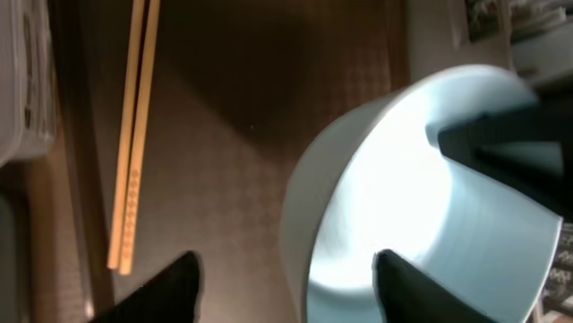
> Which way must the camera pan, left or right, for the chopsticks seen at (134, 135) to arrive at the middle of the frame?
left
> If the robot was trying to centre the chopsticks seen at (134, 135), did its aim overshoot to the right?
yes
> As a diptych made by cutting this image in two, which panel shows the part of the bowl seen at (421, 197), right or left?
right
